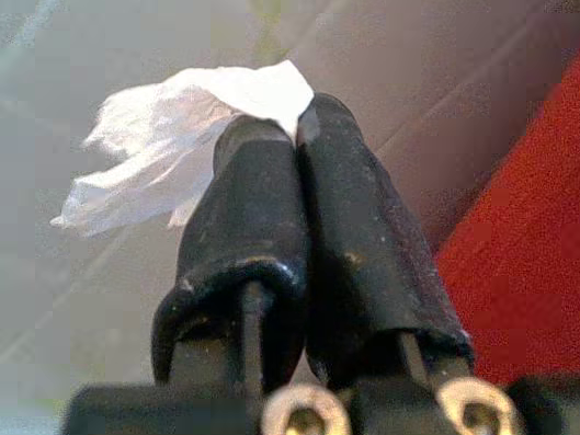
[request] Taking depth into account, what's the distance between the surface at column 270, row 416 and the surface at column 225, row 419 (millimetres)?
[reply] approx. 6 mm
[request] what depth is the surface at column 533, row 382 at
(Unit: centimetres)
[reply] approx. 6.2 cm
